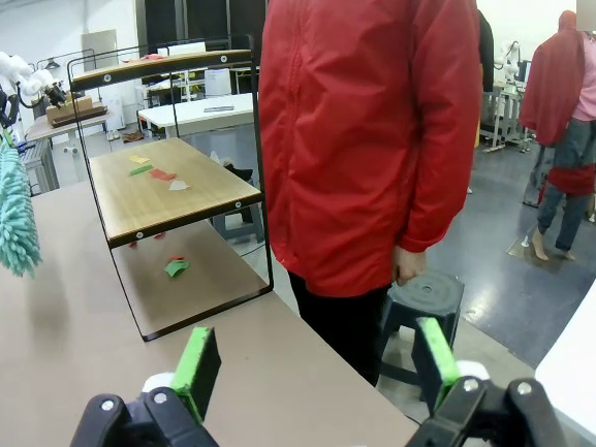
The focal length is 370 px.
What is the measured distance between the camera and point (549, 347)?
1403 mm

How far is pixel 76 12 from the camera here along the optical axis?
4.547 m

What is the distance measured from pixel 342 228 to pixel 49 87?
2356mm

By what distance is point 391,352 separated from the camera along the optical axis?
139.2 centimetres

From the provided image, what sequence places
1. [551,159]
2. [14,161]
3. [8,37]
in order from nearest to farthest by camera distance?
[14,161] → [551,159] → [8,37]

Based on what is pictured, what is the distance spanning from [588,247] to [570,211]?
56.2 centimetres

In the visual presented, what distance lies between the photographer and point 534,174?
262.7 cm

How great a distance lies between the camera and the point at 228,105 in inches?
81.11

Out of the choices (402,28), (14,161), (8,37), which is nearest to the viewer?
(402,28)

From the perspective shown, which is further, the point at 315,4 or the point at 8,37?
the point at 8,37

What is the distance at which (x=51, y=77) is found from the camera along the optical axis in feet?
6.506

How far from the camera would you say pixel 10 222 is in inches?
15.59

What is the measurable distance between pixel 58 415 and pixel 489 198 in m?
3.195

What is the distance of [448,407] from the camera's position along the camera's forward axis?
8.2 centimetres

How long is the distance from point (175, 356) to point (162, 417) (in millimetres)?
397

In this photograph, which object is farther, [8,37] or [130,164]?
[8,37]

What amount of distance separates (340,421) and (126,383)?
261 mm

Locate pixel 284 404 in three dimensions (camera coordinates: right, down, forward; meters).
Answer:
(-0.015, 0.200, 0.380)

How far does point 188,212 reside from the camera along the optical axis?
1.452 feet

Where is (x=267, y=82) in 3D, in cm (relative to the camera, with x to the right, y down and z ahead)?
(-5.3, -24.0, 59.9)

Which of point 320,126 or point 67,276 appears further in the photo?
point 67,276

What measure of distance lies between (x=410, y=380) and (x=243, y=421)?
1053 millimetres

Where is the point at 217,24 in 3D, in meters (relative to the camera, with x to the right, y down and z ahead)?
(-1.467, -3.619, 5.988)
